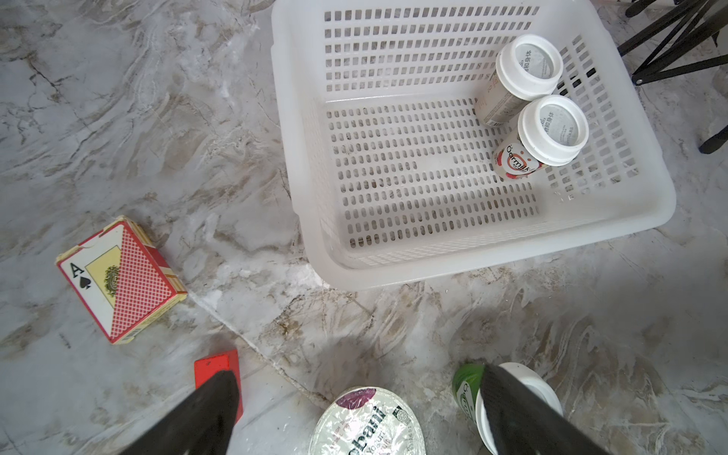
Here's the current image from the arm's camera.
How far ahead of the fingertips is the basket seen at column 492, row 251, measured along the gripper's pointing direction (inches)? 4.2 inches
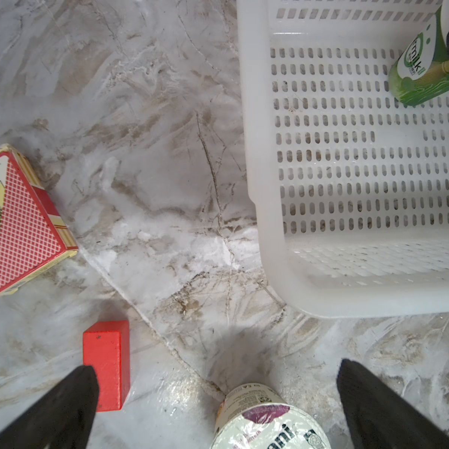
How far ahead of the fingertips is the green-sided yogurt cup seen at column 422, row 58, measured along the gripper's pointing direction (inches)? 7.0 inches
